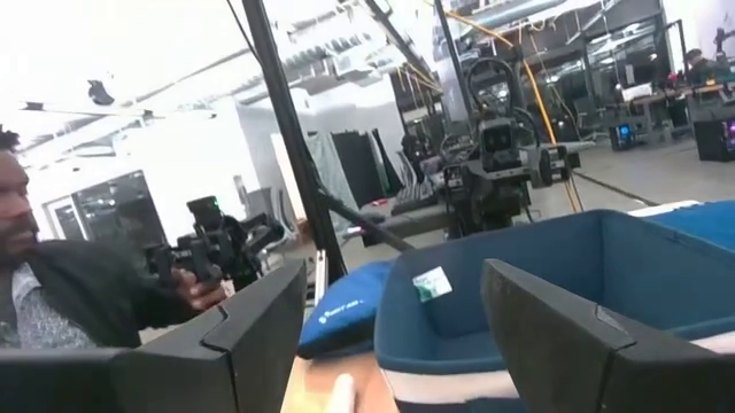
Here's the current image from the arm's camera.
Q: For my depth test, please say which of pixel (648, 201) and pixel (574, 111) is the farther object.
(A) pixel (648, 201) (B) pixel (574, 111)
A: B
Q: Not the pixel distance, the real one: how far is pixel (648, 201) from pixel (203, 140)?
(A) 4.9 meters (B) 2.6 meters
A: A
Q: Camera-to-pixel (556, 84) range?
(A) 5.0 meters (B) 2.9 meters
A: A
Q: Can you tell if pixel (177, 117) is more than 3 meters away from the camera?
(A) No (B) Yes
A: B
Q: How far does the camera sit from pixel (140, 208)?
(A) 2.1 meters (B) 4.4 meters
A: B
